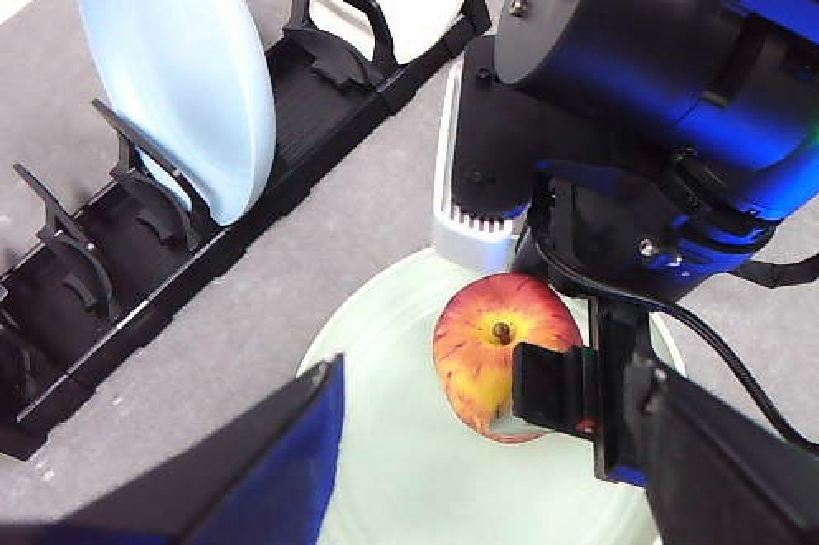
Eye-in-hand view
Q1. Which way should the light blue plate near <180, 45> slide to get closer to the centre of the photo, right or left?
A1. Right.

Q2. Relative to the light blue plate near <180, 45>, is steering to the left a move toward or away from it?
A2. Toward.

